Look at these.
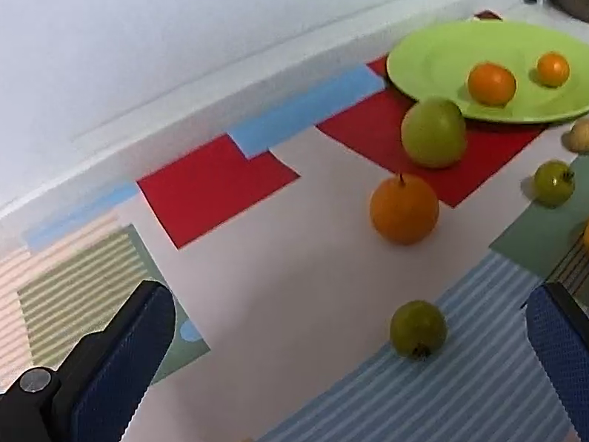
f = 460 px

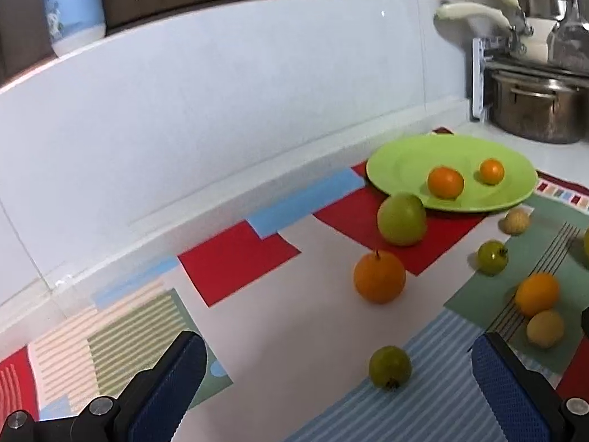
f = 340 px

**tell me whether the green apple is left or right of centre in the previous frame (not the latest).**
Right.

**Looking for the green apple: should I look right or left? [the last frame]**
Right.

